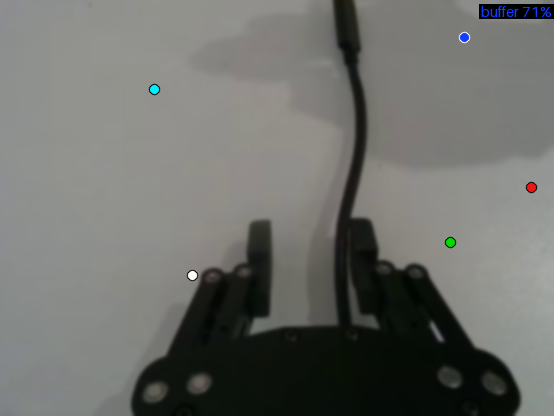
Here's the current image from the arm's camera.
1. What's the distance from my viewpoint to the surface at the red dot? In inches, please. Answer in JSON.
{"value_in": 7.0}
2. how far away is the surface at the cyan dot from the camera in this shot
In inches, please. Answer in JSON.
{"value_in": 8.3}
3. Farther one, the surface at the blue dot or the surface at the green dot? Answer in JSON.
{"value": "surface at the blue dot"}
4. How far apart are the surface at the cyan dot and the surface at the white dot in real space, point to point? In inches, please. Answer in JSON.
{"value_in": 3.8}
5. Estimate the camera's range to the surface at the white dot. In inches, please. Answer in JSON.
{"value_in": 7.1}
